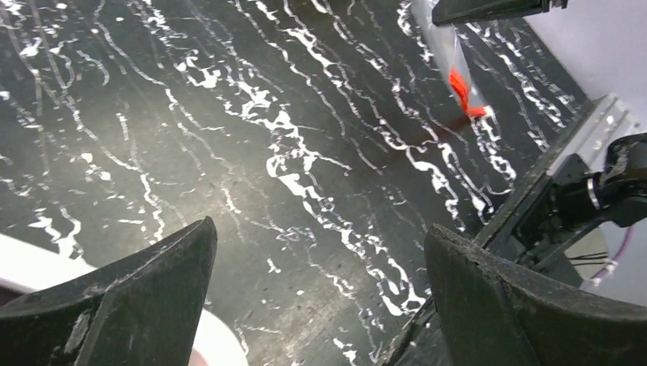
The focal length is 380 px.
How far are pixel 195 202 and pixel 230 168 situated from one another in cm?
4.6

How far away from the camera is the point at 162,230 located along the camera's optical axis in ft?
1.054

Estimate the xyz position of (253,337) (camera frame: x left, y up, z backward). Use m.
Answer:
(0.059, -0.130, -0.321)

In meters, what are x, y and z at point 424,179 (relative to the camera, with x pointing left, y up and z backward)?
(-0.118, 0.005, -0.444)

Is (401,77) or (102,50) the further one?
(401,77)

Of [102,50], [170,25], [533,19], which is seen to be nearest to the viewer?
[102,50]

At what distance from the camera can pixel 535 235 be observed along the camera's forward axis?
47.1 cm

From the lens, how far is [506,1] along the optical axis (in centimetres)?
27.8

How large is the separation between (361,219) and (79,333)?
338 mm

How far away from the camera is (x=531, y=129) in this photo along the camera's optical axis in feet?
1.792

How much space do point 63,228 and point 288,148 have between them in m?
0.206

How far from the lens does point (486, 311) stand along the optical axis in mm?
92

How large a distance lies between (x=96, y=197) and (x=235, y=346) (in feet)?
0.668

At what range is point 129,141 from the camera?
1.096 ft

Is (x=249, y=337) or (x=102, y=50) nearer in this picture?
(x=249, y=337)

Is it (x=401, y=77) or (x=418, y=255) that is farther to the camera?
(x=401, y=77)

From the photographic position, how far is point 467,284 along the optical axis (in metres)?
0.104

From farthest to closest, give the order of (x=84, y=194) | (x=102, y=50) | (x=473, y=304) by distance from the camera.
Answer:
(x=102, y=50), (x=84, y=194), (x=473, y=304)

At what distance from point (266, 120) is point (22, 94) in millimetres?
208

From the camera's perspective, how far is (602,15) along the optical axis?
0.591 metres

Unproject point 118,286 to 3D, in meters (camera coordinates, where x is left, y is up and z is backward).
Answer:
(0.045, -0.023, -0.084)

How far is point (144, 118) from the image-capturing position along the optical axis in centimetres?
34.5

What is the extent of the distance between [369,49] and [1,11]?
36.9 centimetres
